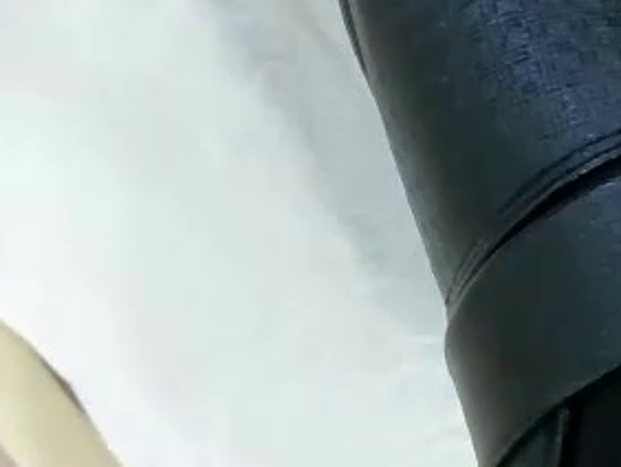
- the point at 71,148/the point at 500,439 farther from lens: The point at 71,148.
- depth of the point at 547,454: 3.6 inches.
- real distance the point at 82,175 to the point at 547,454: 9.9 inches.
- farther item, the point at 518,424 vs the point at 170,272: The point at 170,272.
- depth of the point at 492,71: 4.3 inches.
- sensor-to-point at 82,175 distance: 12.1 inches.
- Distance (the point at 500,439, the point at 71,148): 9.6 inches.
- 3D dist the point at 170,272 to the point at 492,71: 8.9 inches.
